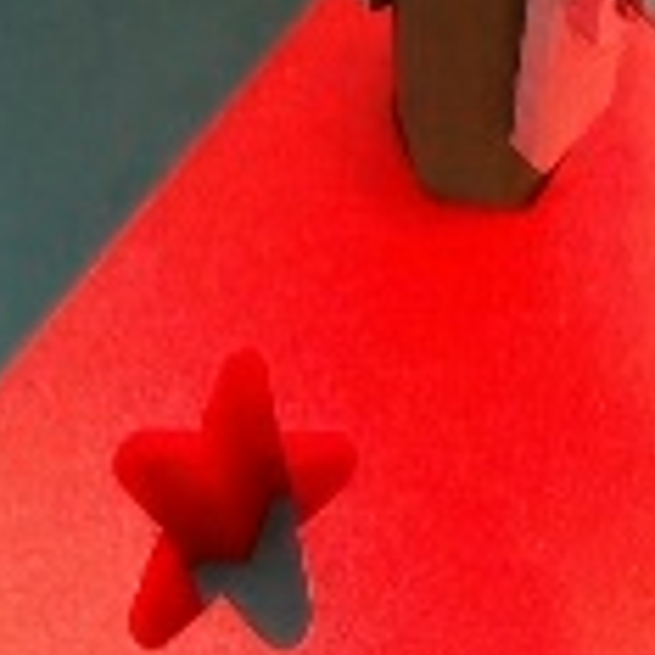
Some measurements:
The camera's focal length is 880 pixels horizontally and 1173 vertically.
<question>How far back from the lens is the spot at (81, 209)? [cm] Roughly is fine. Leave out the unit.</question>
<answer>23</answer>
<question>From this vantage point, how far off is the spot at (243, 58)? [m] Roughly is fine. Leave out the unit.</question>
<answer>0.24</answer>
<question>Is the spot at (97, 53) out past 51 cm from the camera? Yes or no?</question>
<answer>No</answer>
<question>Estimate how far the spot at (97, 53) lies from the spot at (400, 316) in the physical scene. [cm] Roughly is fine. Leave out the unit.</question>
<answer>14</answer>
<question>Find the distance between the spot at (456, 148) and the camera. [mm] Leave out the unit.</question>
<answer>143</answer>
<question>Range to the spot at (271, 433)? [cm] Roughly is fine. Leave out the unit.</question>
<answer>17</answer>
